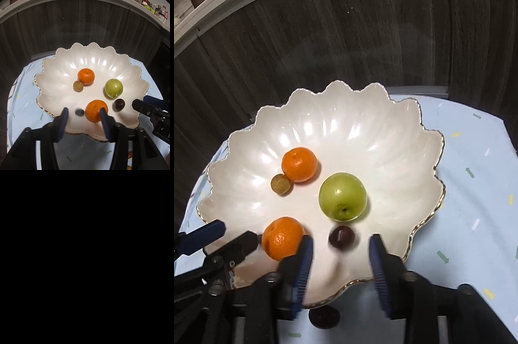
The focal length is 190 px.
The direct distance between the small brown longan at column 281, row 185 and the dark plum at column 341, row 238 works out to 4.3 inches.
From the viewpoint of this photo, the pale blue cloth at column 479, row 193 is 7.4 inches away.
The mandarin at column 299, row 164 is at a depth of 9.0 inches.
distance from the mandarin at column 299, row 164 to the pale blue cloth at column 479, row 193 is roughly 8.6 inches
